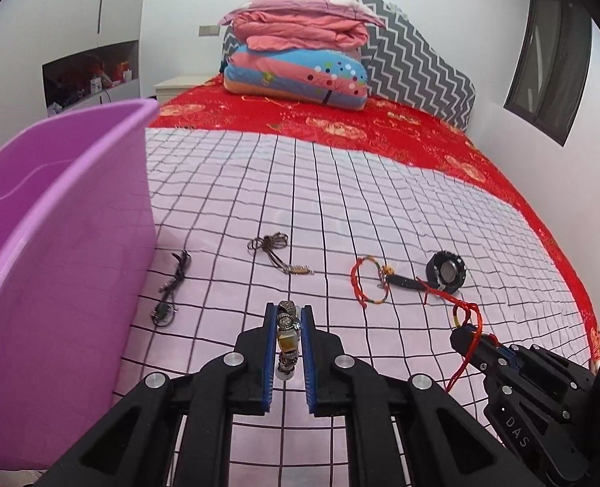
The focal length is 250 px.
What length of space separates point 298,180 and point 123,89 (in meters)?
2.023

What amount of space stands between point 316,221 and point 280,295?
151mm

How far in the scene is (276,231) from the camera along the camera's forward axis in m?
0.364

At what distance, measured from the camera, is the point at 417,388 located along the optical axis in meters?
0.063

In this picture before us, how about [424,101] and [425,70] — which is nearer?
[425,70]

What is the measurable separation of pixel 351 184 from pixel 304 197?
13.2 centimetres

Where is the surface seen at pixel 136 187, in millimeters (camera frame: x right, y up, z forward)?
(-159, 56, 205)

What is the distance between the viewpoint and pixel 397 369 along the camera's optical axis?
245 millimetres

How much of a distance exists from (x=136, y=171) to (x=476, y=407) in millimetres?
469

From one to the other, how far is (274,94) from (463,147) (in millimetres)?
1066

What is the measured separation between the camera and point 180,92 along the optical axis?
4.362 ft

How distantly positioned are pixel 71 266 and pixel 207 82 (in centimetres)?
139.7

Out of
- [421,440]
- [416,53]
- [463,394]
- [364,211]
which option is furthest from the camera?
[416,53]

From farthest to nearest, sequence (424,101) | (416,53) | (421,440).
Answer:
(424,101), (416,53), (421,440)

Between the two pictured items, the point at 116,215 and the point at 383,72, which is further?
the point at 383,72

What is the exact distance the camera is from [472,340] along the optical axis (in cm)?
13.4

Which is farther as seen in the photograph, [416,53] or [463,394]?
[416,53]

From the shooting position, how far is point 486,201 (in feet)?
2.187

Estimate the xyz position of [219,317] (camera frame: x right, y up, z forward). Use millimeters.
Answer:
(-86, -79, 252)

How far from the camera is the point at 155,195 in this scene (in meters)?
0.369

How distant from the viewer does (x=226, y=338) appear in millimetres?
237

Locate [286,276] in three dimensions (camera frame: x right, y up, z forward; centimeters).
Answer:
(-1.7, -4.1, 31.2)

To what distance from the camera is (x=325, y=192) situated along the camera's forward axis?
18.38 inches
